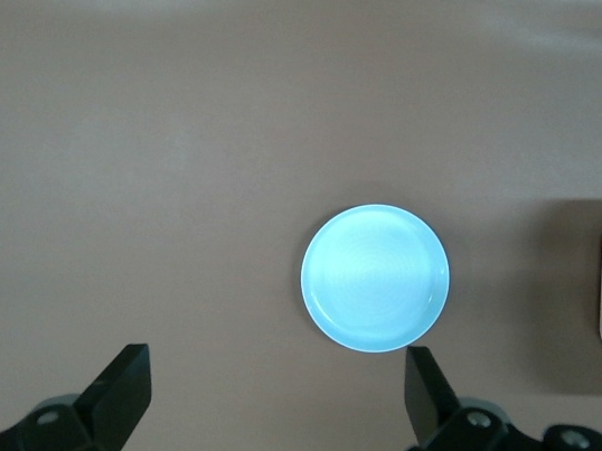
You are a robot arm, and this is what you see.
For a two-finger grasp, how wide is the light blue plate? Reply in plain English.
It's about 7.3 inches across.
the depth at the light blue plate? Reply in plain English.
Approximately 21.9 inches.
